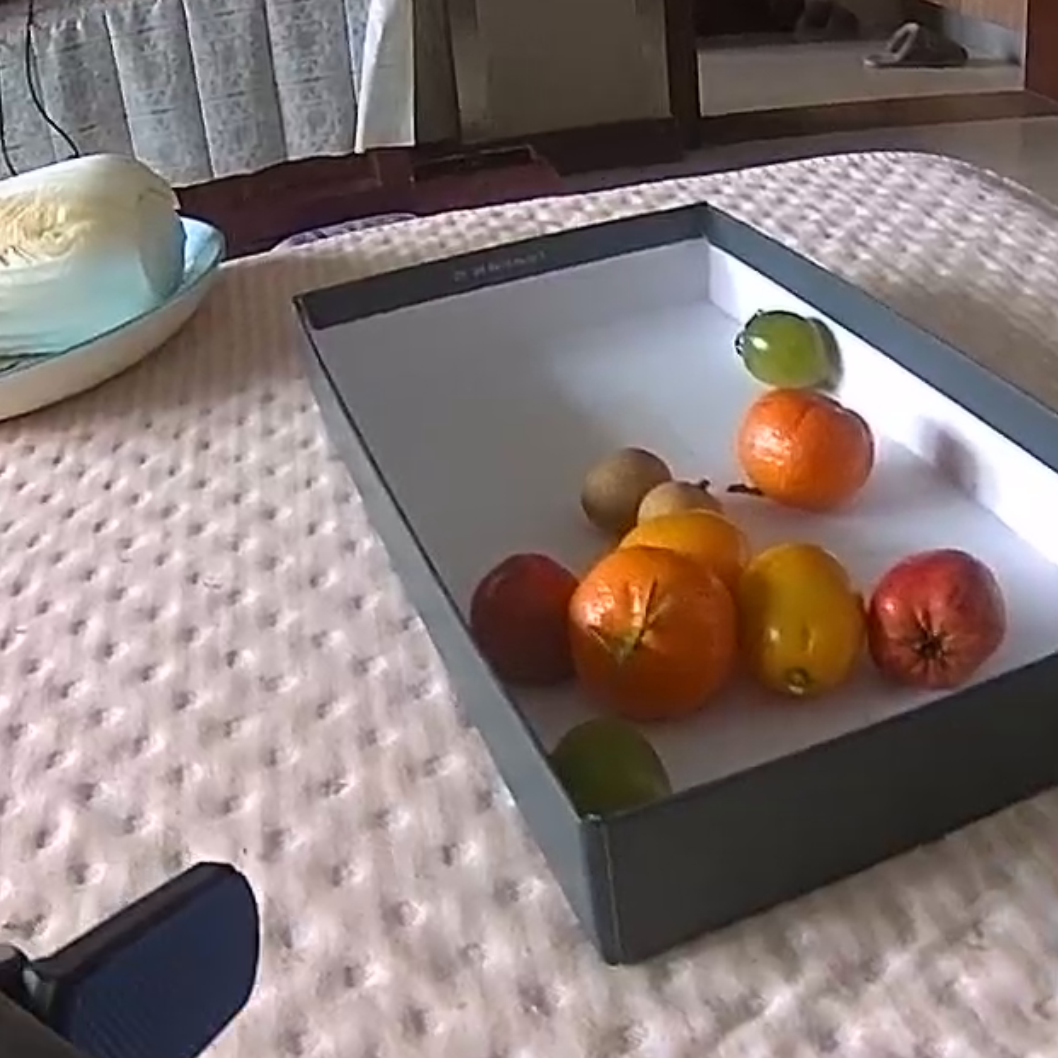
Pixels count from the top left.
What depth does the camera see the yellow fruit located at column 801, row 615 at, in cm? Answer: 29.1
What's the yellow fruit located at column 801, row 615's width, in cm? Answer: 2.9
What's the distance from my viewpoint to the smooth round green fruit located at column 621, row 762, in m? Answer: 0.260
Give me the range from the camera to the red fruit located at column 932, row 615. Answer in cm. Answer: 28.9
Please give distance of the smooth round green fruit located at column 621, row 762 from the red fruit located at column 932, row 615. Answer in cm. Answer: 8.1
